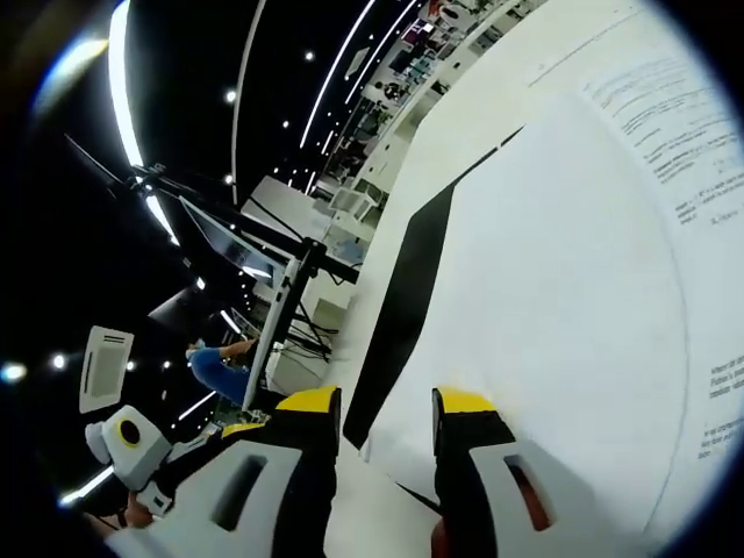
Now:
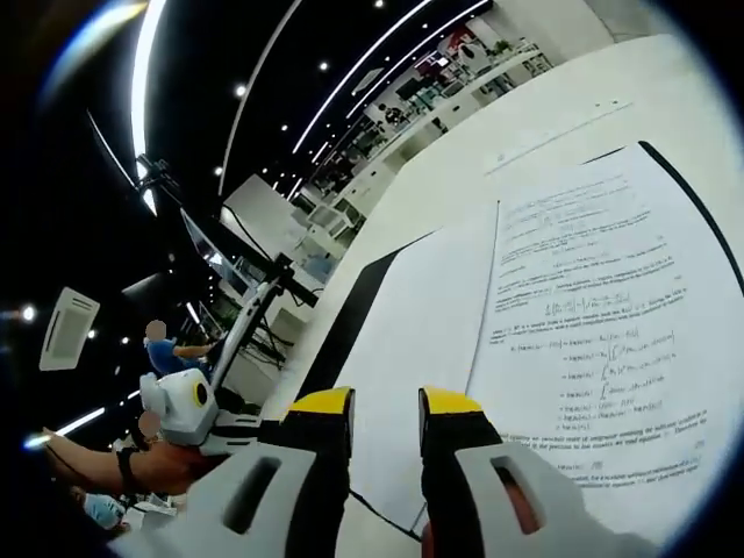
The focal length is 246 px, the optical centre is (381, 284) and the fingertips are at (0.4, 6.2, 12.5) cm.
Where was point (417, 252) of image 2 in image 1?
[486, 169]
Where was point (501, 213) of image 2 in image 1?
[585, 95]
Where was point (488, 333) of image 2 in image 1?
[670, 210]
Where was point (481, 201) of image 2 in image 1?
[538, 106]
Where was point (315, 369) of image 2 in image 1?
[374, 351]
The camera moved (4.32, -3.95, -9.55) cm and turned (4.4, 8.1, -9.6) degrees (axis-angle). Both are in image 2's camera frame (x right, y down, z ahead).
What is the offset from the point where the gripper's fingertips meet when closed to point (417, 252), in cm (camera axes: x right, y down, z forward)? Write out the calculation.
Same point in image 1: (486, 169)
Lens distortion: too large to triangulate
Depth ≈ 32.6 cm
Right of the camera = (x - centre x) × depth / focal length = (417 - 381) × 32.6 / 246 = 4.8 cm
Down from the camera = (y - centre y) × depth / focal length = (252 - 284) × 32.6 / 246 = -4.2 cm
Offset = (right, down, depth) - fingertips = (4.8, -4.2, 32.6) - (0.4, 6.2, 12.5) = (4.4, -10.4, 20.1) cm
Is that point where the fingertips would close? no
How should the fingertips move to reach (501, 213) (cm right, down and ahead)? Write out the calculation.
Same point in image 1: (585, 95)
Lens distortion: too large to triangulate
Depth ≈ 22.3 cm
Right of the camera ≈ 12.3 cm
Down from the camera ≈ -7.3 cm
Offset = (right, down, depth) - fingertips = (12.3, -7.3, 22.3) - (0.4, 6.2, 12.5) = (11.9, -13.5, 9.8) cm
Is that point where the fingertips would close? no
